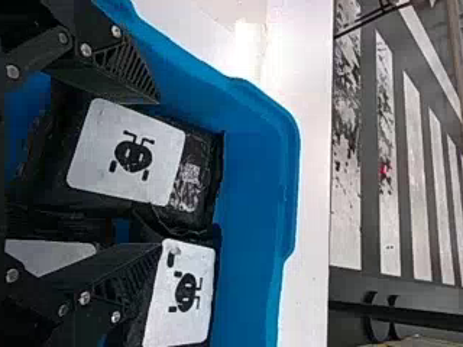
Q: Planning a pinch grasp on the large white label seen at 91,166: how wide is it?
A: 65 mm
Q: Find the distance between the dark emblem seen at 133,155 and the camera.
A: 205 mm
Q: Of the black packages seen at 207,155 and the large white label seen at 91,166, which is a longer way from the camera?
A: the black packages
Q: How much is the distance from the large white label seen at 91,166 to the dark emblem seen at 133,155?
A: 27 mm
